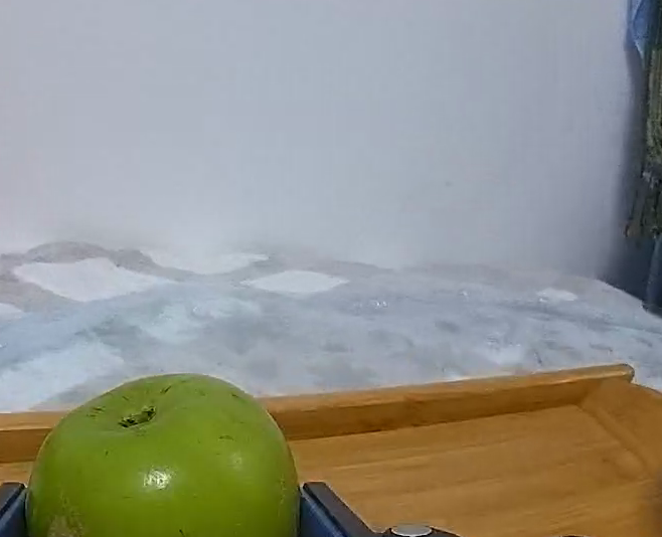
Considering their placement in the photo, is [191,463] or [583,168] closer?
[191,463]

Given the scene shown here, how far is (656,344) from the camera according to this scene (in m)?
0.56

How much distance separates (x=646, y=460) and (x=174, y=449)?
304mm

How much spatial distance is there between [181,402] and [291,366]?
28.4cm

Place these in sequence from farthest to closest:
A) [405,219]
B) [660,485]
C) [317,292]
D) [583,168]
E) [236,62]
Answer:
[583,168], [405,219], [236,62], [317,292], [660,485]

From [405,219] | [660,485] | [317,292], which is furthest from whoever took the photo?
[405,219]

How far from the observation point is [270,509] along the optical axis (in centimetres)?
12.8

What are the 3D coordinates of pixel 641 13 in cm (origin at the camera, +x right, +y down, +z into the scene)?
(34.5, -27.1, 73.0)

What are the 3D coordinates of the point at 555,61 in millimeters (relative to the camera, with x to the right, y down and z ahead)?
(237, -210, 731)

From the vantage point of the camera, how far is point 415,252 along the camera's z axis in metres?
0.74

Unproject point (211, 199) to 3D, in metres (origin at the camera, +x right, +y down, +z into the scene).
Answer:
(-0.102, -0.060, 0.643)

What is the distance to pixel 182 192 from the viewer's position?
2.070 ft

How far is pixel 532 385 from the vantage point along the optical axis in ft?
1.25

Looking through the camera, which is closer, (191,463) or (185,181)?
(191,463)

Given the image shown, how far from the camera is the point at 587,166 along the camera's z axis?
31.18 inches

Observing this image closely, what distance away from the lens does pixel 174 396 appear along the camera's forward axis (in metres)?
0.14

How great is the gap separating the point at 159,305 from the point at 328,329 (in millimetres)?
109

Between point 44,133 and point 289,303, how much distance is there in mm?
244

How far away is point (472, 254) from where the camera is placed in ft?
2.53

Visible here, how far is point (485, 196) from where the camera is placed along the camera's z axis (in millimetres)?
752

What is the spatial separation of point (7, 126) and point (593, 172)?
1.973ft

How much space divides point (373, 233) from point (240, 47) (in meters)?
0.22

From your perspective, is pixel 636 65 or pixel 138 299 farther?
pixel 636 65
